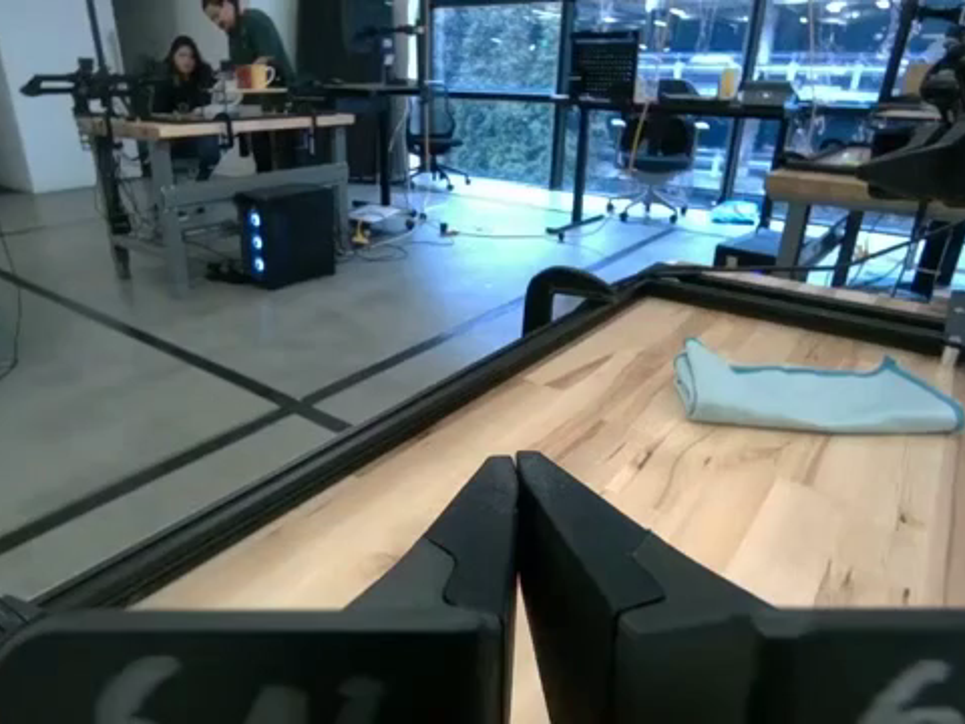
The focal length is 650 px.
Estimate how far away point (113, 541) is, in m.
1.567
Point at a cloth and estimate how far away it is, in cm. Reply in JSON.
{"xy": [795, 399], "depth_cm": 52.0}
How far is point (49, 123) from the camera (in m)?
4.726
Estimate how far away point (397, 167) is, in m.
4.767
